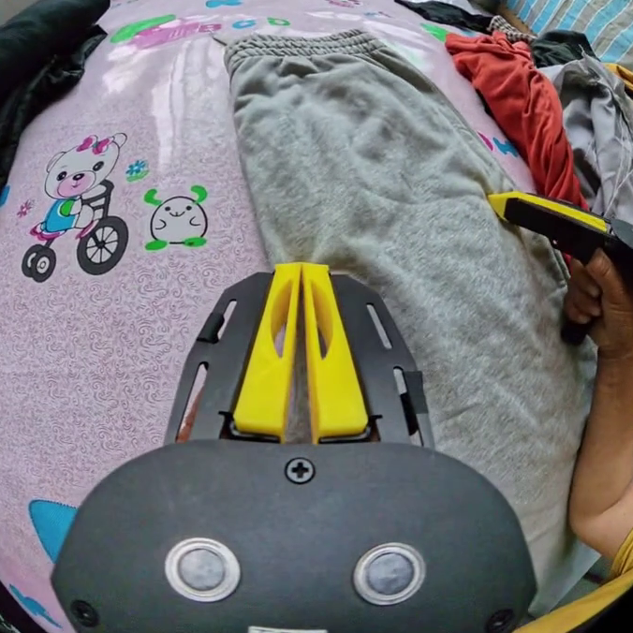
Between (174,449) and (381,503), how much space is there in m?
0.046

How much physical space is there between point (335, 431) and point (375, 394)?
1.6 centimetres

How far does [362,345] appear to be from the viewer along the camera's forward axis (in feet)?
0.288

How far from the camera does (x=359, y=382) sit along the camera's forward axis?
0.079 metres

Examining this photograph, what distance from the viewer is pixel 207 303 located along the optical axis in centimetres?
13.1

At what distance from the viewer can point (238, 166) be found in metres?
0.150

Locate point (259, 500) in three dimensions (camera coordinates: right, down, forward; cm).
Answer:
(-1.0, 3.8, 4.7)

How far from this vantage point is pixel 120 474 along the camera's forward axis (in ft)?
0.146

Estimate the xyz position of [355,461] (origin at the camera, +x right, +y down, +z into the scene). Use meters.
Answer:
(0.009, 0.032, 0.055)

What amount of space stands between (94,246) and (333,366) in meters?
0.151

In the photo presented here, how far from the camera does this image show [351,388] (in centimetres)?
7.6

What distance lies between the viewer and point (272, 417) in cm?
6.8

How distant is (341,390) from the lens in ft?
0.248

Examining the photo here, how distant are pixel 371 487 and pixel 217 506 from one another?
3.1 centimetres

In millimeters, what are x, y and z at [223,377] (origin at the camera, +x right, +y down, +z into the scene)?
(-27, 19, 74)

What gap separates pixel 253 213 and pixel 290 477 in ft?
0.458

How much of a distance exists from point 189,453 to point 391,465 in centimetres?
4.5

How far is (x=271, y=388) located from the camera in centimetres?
7.4
